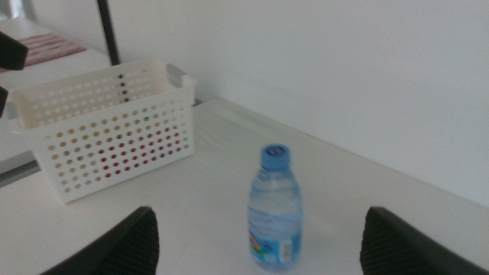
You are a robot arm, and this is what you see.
In reality, the whole basket is 249 mm wide.
From the whole basket located at column 107, row 125 to the bottle located at column 276, row 210 it is 310 mm.
From the lens, the bottle is about 365 mm away.
The range from the camera to the whole basket is 531 mm.
